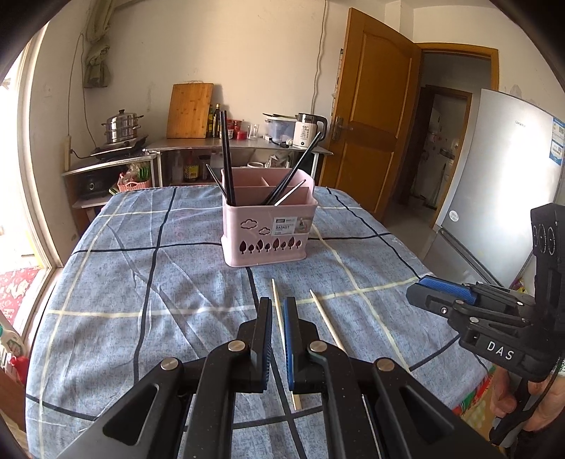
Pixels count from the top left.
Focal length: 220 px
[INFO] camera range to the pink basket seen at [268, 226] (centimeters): 33.5
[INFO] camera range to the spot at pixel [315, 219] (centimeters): 51.9
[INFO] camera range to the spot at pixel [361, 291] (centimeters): 33.9
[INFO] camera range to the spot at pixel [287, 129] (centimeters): 138.8
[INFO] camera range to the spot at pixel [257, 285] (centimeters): 32.6
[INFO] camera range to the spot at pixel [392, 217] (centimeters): 246.3
